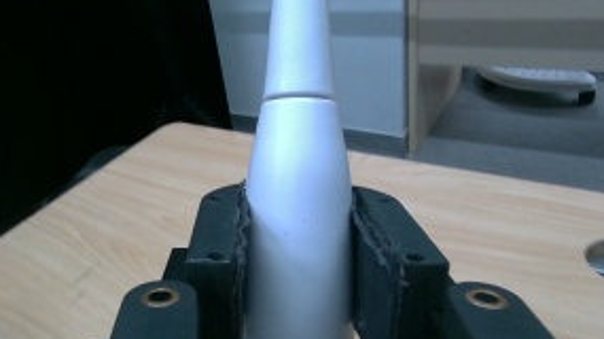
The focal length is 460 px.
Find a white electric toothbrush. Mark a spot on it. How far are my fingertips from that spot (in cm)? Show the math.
Where the fingertips would meet: at (294, 221), depth ≈ 11.2 cm
White electric toothbrush: at (297, 329), depth ≈ 8.9 cm
Forward = object depth - fingertip depth = 8.9 - 11.2 = -2.3 cm
Right of the fingertips ≈ -0.1 cm
Down from the fingertips ≈ 2.0 cm
Straight-line distance = sqrt(forward^2 + right^2 + down^2) = sqrt((-2.3)^2 + (-0.1)^2 + 2.0^2) = 3.0 cm
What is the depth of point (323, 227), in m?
0.092
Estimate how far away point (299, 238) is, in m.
0.090
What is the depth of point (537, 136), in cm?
143.3
